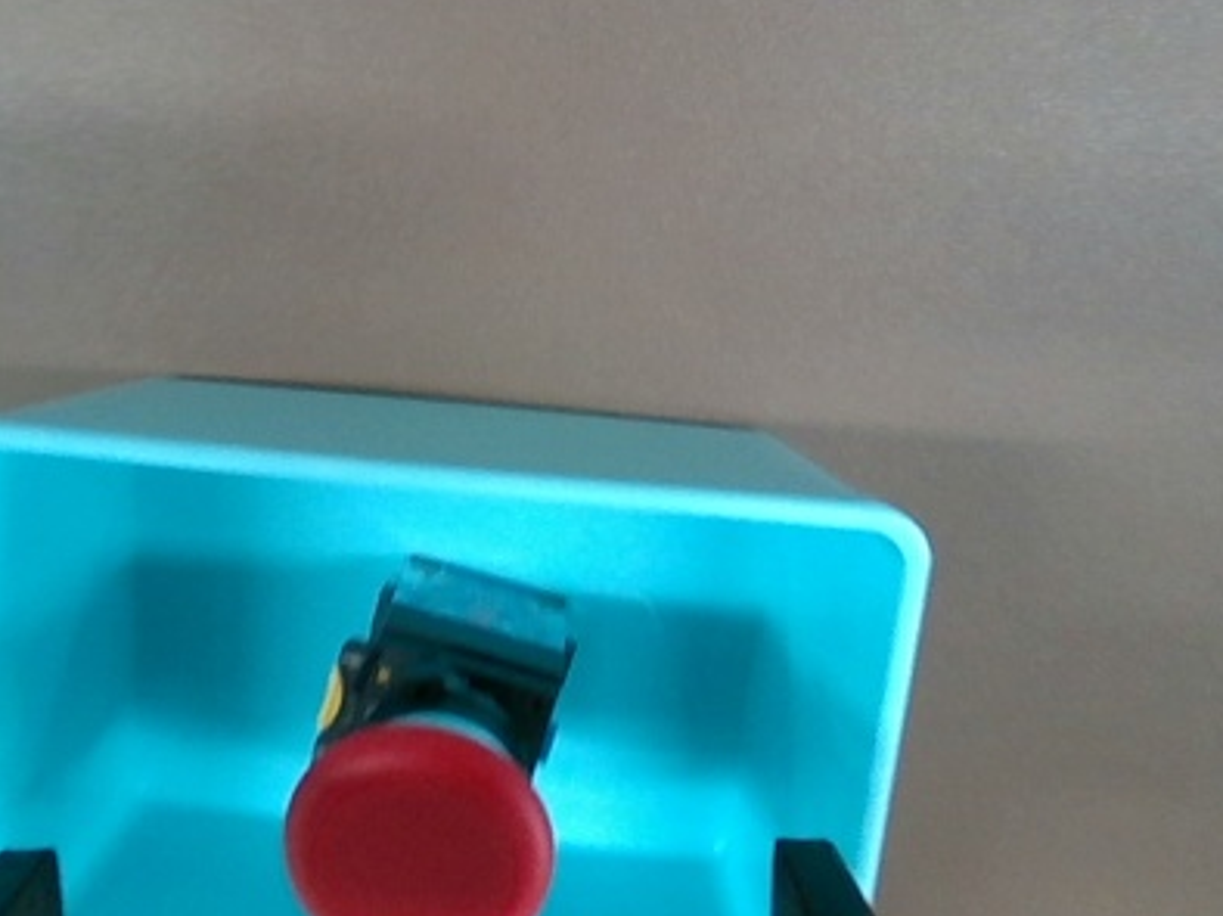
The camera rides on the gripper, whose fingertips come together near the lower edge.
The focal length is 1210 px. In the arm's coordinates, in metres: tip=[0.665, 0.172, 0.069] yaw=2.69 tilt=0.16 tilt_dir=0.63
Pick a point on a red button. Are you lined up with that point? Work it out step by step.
Red button: at (417, 830)
Going straight down, the gripper lands at: (426, 863)
Offset right in the image ≈ -0.001 m
Offset up in the image ≈ 0.005 m
Image right, in the arm's axes = (cos(yaw), sin(yaw)) = (cos(2.69), sin(2.69)) = (-0.900, 0.436)
Image up, in the arm's axes = (-sin(yaw), cos(yaw)) = (-0.436, -0.900)
Move = offset right × image right + offset up × image up = -0.001 × (-0.900, 0.436) + 0.005 × (-0.436, -0.900) = (-0.001, -0.005) m
Target = tip + move = (0.665, 0.172) + (-0.001, -0.005) = (0.664, 0.167) m
Length of the move = √((-0.001)² + (-0.005)²) = 0.005 m
Lined up (within 0.02 m)? 0.005 < 0.02, so yes
